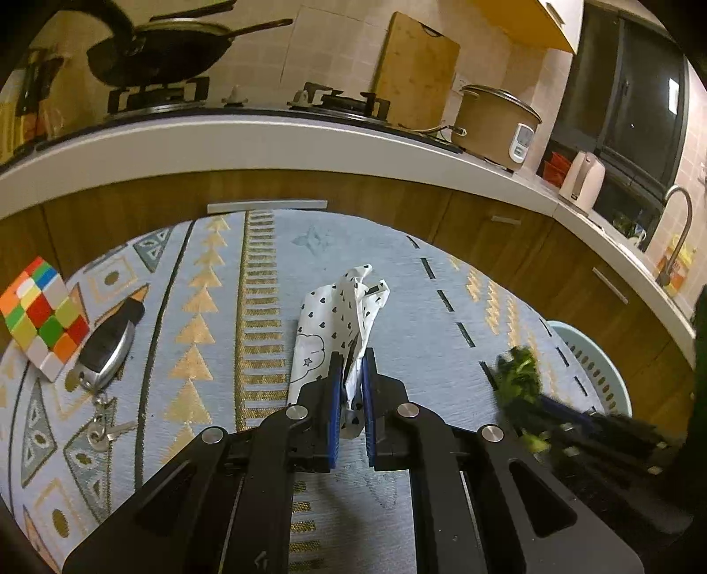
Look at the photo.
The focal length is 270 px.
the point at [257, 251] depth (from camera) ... 233 millimeters
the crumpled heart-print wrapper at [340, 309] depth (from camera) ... 149 millimeters
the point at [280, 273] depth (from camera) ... 217 millimeters
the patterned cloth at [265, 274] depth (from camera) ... 214 millimeters
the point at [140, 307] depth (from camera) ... 149 millimeters
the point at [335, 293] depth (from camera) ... 158 millimeters
